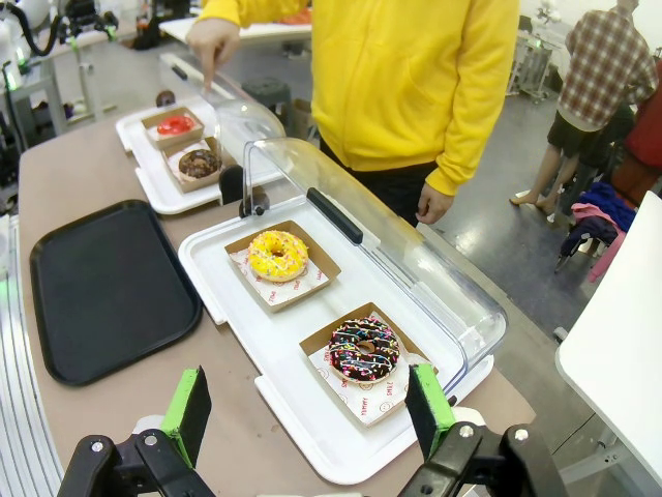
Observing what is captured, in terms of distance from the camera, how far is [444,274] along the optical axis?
39.2 centimetres

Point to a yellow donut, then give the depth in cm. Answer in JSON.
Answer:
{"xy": [278, 254], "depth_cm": 58.7}

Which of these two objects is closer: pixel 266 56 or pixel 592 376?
pixel 592 376

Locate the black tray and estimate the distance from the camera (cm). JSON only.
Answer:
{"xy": [108, 289], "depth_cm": 53.2}

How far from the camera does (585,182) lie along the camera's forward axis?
5.750 feet

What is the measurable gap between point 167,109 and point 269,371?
0.81m

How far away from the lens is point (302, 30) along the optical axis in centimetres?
171.5

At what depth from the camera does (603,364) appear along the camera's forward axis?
0.52 metres

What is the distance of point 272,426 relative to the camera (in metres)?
0.43

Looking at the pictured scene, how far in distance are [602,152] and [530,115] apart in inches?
80.83

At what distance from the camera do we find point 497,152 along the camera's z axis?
2621 mm

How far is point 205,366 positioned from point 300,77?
278.3 cm

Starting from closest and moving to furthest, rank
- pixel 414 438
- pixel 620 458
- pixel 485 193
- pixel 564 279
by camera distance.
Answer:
1. pixel 414 438
2. pixel 620 458
3. pixel 564 279
4. pixel 485 193

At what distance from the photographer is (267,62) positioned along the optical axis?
2.66 m

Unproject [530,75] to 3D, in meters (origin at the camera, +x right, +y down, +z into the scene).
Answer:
(2.287, -2.082, 3.548)

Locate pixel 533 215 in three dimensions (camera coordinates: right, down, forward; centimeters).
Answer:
(124.8, -24.7, 208.5)

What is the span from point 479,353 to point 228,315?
1.089 feet

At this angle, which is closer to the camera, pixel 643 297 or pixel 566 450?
pixel 643 297

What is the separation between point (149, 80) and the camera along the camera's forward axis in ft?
9.24
